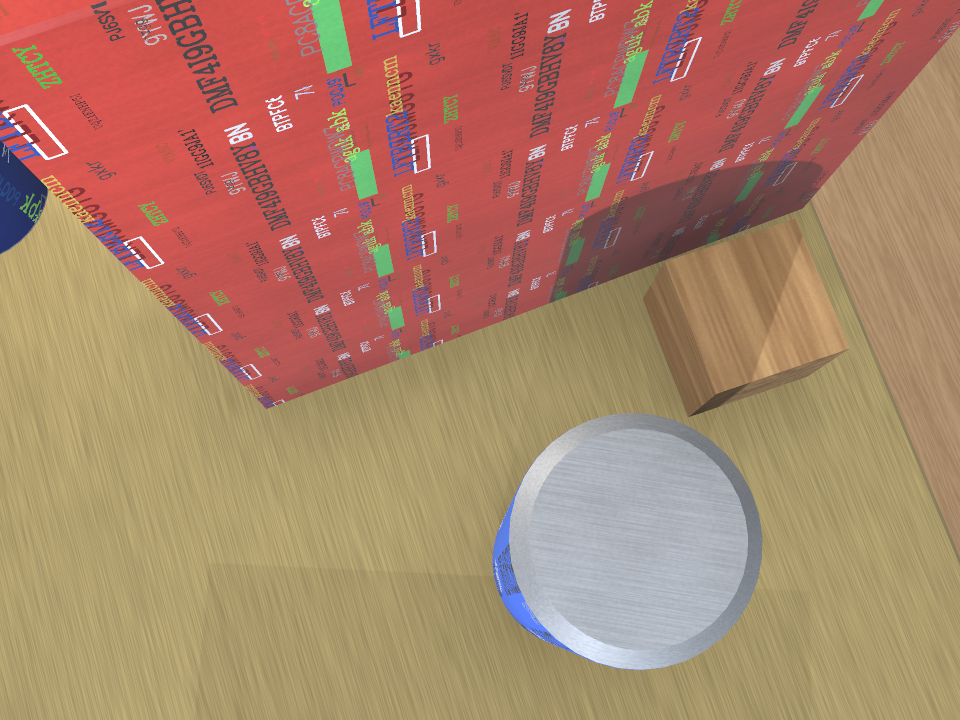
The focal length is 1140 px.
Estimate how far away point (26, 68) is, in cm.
14.4
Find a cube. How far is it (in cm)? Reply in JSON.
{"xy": [743, 317], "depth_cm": 33.8}
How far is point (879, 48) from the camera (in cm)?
26.1
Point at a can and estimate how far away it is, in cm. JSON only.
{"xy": [630, 543], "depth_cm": 23.3}
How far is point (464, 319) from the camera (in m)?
0.36
